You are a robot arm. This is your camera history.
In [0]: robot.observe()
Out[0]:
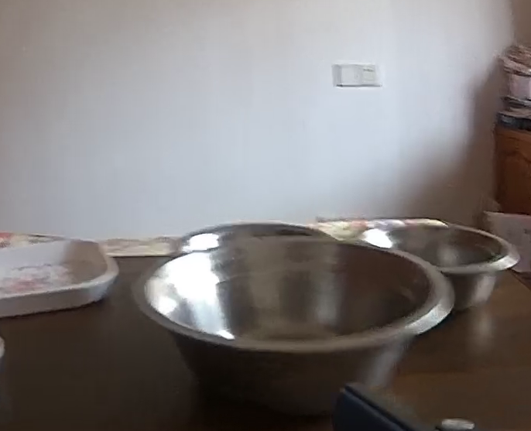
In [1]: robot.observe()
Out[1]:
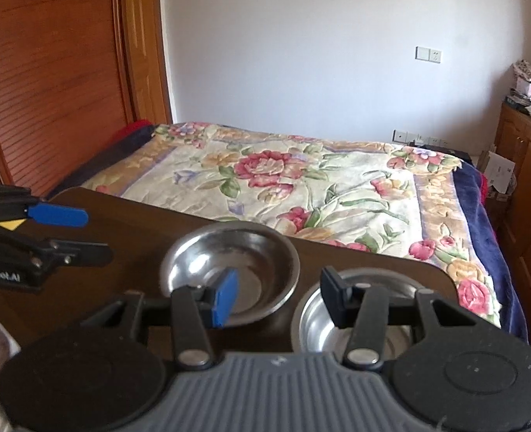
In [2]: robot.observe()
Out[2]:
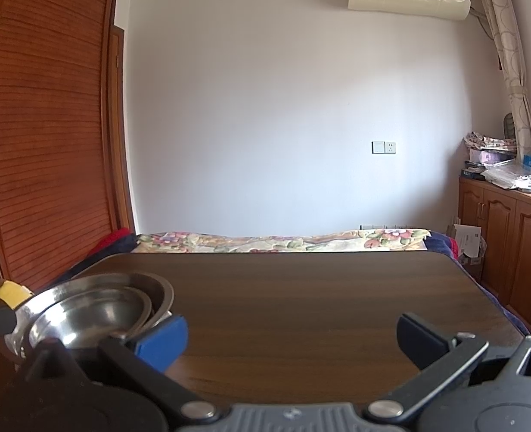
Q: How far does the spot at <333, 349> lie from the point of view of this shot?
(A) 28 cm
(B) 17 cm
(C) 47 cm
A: (A)
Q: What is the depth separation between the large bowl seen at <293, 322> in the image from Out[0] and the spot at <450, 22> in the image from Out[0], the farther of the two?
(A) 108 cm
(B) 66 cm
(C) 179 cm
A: (C)
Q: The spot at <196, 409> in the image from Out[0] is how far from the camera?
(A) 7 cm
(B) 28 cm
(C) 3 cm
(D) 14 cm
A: (B)
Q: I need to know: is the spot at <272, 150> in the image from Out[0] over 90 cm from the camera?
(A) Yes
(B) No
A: (A)
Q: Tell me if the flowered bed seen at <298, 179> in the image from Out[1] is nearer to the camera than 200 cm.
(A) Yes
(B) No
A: (A)
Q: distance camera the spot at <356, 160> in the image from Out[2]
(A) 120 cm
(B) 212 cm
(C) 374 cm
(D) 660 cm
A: (B)
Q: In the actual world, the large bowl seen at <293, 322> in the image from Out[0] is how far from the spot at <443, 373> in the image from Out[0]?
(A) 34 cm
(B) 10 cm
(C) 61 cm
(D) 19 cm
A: (B)
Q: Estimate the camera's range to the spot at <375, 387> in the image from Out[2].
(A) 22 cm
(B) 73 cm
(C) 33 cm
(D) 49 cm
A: (A)
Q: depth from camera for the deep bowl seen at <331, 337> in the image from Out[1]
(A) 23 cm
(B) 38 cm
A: (A)
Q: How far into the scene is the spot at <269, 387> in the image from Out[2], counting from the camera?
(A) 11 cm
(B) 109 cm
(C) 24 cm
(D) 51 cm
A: (C)
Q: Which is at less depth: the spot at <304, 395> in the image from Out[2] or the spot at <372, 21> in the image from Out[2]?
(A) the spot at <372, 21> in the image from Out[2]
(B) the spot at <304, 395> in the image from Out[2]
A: (B)
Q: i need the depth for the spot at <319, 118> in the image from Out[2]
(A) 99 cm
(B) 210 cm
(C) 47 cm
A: (B)
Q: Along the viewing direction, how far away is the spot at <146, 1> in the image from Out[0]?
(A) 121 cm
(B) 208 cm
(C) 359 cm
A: (B)
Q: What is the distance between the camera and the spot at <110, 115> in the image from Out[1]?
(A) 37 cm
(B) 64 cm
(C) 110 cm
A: (C)
